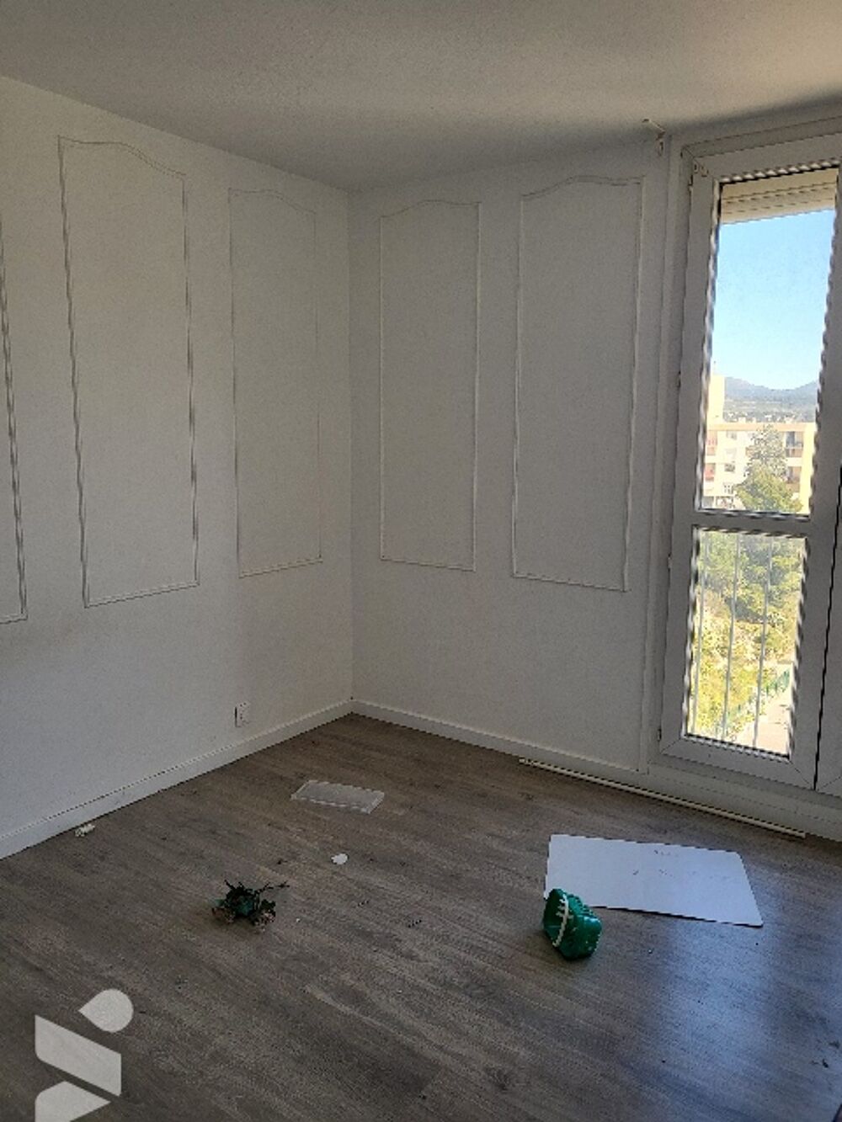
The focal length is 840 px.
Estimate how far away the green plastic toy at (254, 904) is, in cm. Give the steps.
Endpoints: (212, 909), (276, 910)
Real span ≈ 18.9 cm
Span in pixels = √((276 - 212)² + (910 - 909)²) = 64 px
Distance = focal length × real span / span in pixels = 840 × 18.9 / 64 = 248.1 cm
